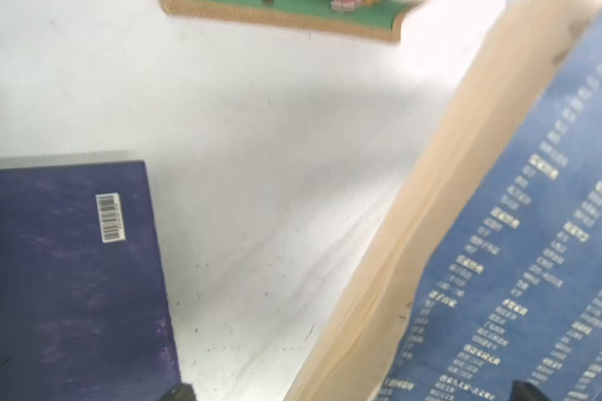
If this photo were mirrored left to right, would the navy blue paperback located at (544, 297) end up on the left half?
yes
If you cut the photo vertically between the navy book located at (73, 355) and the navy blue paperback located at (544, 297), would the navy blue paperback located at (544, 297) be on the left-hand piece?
no
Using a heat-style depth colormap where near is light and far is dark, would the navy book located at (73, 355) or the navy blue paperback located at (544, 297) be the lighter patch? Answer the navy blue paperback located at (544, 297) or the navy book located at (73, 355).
the navy blue paperback
